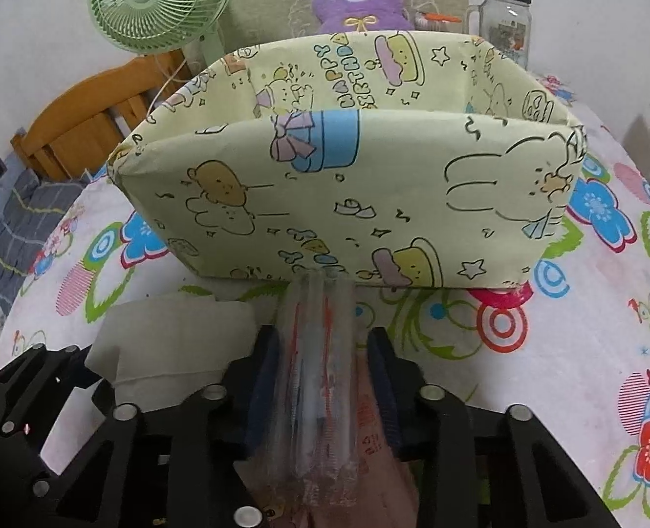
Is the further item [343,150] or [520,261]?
[520,261]

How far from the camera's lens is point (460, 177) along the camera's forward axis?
0.088m

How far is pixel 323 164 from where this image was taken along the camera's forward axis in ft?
0.304

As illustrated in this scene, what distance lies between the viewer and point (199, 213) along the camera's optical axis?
0.119m

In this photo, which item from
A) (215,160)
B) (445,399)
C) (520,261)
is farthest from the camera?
(520,261)

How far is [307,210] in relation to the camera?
112 mm

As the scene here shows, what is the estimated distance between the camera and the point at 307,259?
0.140 m

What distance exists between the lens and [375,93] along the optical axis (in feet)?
0.657

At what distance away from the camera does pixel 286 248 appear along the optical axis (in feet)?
0.443

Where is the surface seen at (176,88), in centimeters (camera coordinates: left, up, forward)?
(31.8, 37.6, 50.9)

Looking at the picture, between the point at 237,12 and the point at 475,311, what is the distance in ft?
2.010

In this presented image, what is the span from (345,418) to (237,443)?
4.5 centimetres

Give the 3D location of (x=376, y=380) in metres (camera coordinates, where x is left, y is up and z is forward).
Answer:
(-0.017, -0.039, 0.095)

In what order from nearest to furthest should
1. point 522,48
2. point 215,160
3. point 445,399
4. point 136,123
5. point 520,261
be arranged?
point 445,399, point 215,160, point 520,261, point 522,48, point 136,123

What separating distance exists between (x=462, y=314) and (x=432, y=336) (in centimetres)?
2.1

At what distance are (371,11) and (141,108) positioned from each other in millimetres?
572

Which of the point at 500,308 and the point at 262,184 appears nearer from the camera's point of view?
the point at 262,184

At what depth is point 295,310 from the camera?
13.3 centimetres

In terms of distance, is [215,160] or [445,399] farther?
[215,160]

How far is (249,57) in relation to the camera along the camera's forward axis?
189 mm

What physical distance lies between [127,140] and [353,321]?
0.459ft

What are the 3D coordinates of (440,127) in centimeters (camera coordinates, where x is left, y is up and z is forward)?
(-3.3, 3.9, 7.6)

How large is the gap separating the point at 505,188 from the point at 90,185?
468 mm
